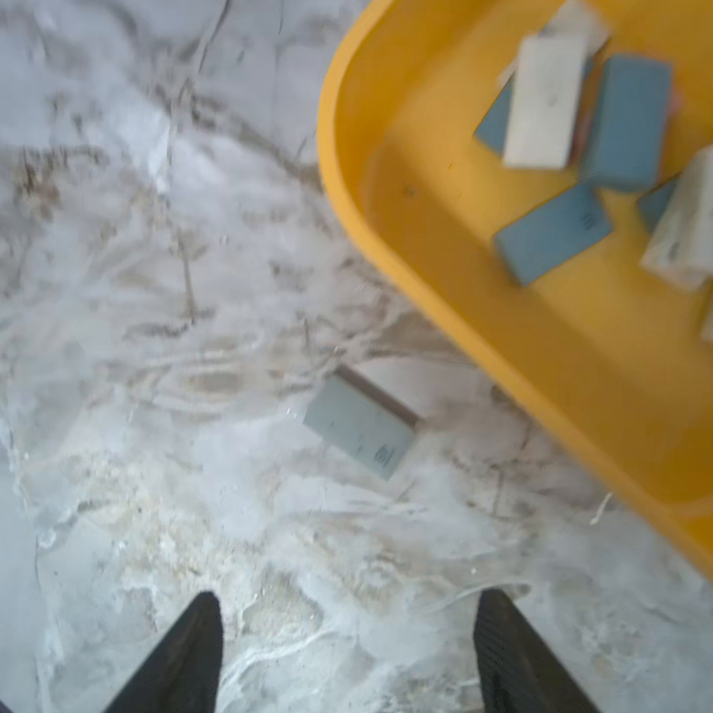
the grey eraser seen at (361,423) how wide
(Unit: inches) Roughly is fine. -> 2 in.
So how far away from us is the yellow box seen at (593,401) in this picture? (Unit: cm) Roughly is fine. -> 20 cm.
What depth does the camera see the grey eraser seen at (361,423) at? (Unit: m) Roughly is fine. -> 0.20 m.
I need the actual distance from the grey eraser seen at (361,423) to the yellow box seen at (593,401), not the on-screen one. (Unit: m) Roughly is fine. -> 0.10 m.
